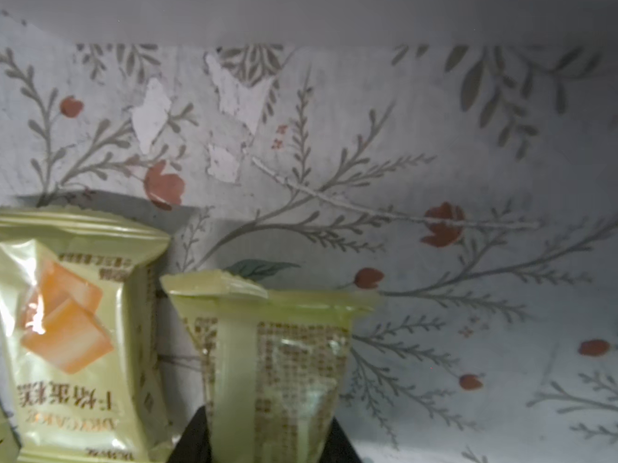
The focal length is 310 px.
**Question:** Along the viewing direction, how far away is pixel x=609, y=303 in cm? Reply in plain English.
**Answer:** Around 10.5 centimeters.

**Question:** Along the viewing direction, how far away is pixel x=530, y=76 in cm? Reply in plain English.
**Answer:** Around 9.0 centimeters.

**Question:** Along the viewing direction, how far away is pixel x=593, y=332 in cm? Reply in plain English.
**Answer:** Around 10.7 centimeters.

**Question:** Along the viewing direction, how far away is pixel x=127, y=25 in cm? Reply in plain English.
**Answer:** Around 7.7 centimeters.

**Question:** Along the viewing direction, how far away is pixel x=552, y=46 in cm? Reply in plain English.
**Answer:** Around 8.9 centimeters.

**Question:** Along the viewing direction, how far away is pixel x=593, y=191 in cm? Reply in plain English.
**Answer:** Around 9.8 centimeters.

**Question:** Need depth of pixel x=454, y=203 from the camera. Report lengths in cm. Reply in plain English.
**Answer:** Pixel x=454, y=203 sits about 9.6 centimeters away.

